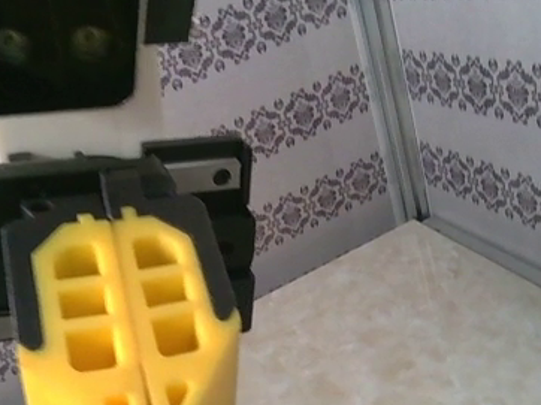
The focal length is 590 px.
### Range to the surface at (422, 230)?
86.4 cm or so.

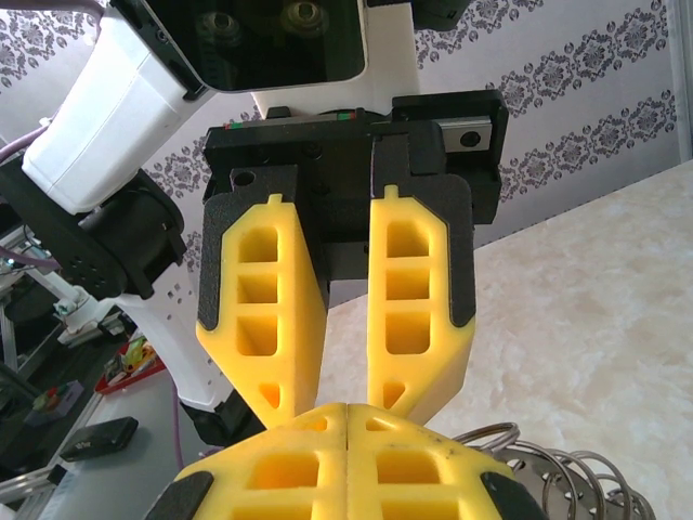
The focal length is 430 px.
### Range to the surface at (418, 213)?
11.1 cm or so.

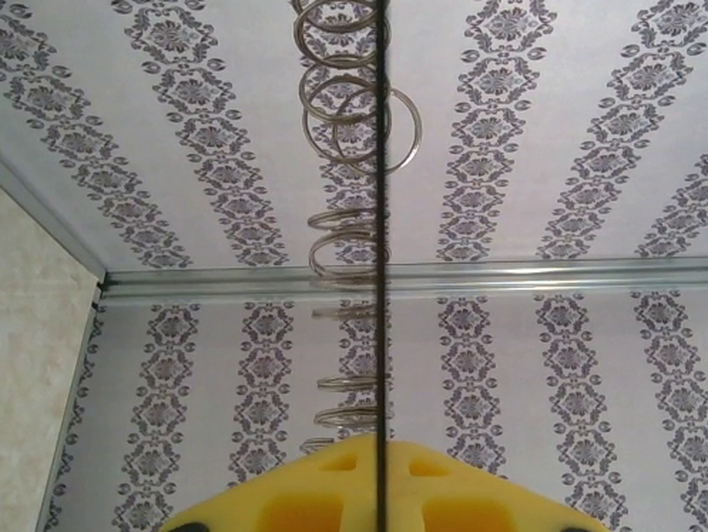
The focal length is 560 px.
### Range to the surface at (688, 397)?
69.5 cm or so.

